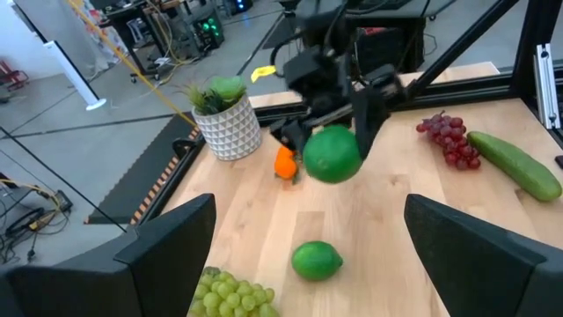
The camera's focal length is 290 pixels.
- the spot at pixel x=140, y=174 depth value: 236.2 cm
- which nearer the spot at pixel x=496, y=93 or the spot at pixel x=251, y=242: the spot at pixel x=251, y=242
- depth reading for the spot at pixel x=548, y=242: 35.5 cm
